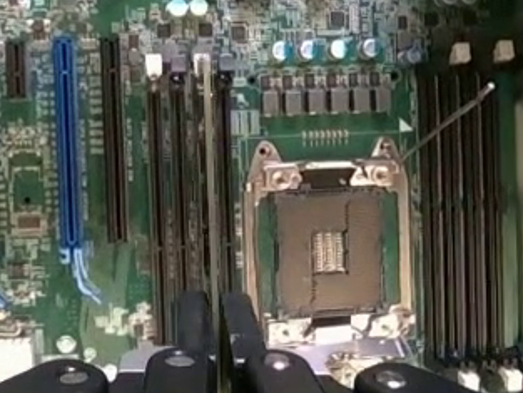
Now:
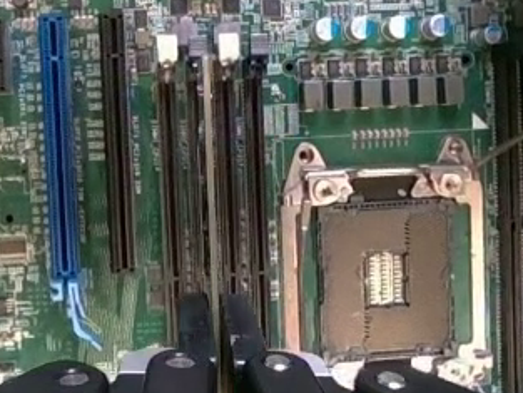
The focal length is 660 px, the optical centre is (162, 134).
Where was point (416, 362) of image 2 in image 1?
[355, 319]
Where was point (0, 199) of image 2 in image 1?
[20, 184]
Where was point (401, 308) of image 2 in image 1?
[342, 275]
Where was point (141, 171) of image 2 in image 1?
[133, 163]
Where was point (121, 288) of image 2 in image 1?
[116, 256]
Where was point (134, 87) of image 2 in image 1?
[128, 96]
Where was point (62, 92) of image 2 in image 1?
[71, 99]
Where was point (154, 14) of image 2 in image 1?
[144, 37]
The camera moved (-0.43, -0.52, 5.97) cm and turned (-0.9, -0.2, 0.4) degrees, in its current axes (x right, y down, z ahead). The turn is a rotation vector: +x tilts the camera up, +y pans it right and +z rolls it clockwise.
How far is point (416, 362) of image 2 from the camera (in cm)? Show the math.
In image 1: (355, 319)
Lens distortion: small
Without the rotation = (355, 319) rotated by (0.9, 0.2, -0.4) degrees = (358, 307)
Shift in x = 358 − 416 = -58 px
Pixels from centre = 358 − 162 = 196 px
Depth = (focal length × move right − pixels from centre × move ahead) / shift = (660 × (-0.43) − 196 × 5.97) / (-58) = (-283.8 − 1170.12) / (-58) = -1453.92 / (-58) = 25.1 cm
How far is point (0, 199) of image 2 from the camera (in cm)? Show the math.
In image 1: (20, 184)
Lens distortion: small
Without the rotation = (20, 184) rotated by (0.9, 0.2, -0.4) degrees = (23, 175)
Shift in y = 175 − 199 = -24 px
Pixels from centre = 175 − 134 = 41 px
Depth = (focal length × move down − pixels from centre × move ahead) / shift = (660 × (-0.52) − 41 × 5.97) / (-24) = (-343.2 − 244.77) / (-24) = -587.97 / (-24) = 24.5 cm
